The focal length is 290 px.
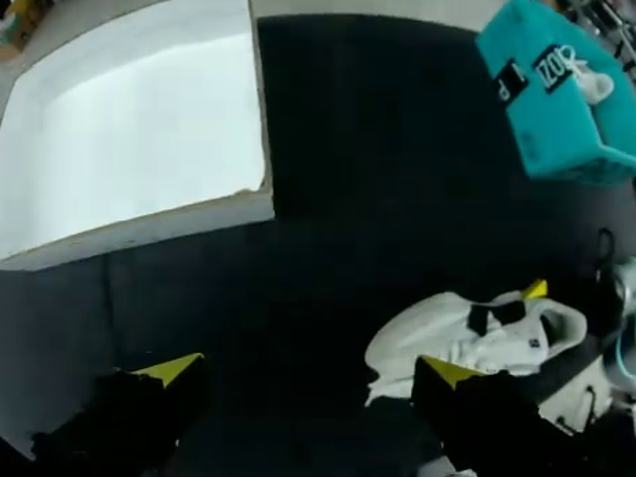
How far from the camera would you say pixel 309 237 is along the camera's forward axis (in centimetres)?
32.2

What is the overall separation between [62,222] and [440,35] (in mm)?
662

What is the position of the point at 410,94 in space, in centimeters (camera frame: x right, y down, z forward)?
(13.0, -20.3, 35.9)

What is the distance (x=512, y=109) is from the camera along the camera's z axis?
1.180 feet

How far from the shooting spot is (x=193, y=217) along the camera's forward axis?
238 millimetres

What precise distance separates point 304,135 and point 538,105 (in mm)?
348

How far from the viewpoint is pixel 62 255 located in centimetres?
24.2

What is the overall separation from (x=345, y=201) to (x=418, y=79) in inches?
8.98

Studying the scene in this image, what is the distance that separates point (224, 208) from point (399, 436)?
0.35 m

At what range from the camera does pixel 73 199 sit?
0.29 m

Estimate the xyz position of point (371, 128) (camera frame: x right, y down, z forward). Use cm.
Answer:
(6.8, -13.8, 34.6)

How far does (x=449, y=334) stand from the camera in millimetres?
264

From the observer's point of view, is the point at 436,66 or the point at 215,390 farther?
the point at 436,66

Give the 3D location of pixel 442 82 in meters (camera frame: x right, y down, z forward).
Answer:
(0.189, -0.240, 0.370)

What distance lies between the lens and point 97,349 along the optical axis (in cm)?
27.5

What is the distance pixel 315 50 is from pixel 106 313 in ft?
1.46

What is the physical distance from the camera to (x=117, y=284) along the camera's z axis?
0.29 metres

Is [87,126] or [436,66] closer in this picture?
[87,126]

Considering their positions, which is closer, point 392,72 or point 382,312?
point 382,312

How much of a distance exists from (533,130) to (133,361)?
0.64 metres

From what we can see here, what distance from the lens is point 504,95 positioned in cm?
36.9
